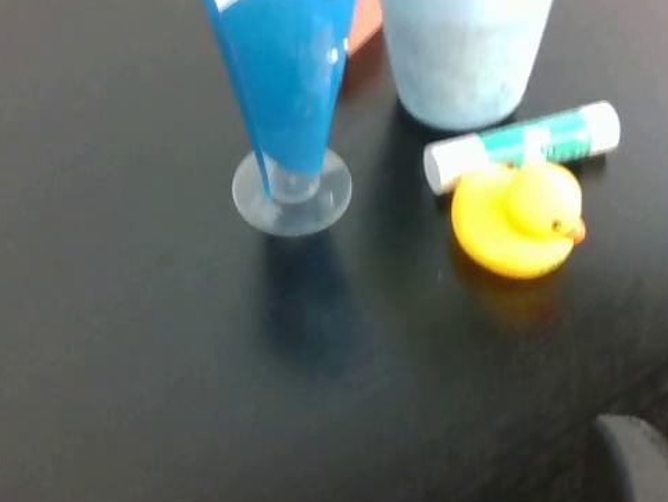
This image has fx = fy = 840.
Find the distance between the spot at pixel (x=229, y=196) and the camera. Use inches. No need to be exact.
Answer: ~15 inches
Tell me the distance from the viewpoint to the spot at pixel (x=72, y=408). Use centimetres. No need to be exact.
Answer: ~32 centimetres
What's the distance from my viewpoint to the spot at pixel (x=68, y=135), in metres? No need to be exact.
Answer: ~0.42 metres
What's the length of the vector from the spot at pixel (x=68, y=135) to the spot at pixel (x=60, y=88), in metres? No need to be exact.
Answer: ~0.04 metres
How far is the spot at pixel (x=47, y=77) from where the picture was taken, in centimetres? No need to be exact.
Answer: ~44 centimetres
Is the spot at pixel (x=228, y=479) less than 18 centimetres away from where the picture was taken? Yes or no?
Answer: no
